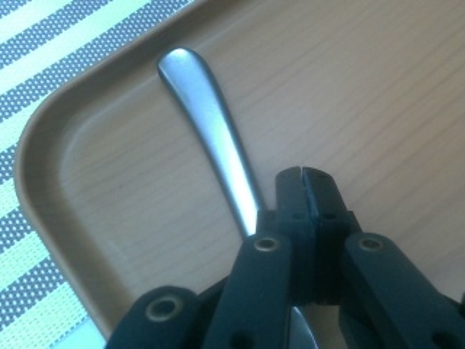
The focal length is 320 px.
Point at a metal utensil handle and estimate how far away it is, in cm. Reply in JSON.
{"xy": [205, 121], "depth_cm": 11.8}
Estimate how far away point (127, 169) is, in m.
0.116
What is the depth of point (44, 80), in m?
0.128
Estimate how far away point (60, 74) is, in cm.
12.9
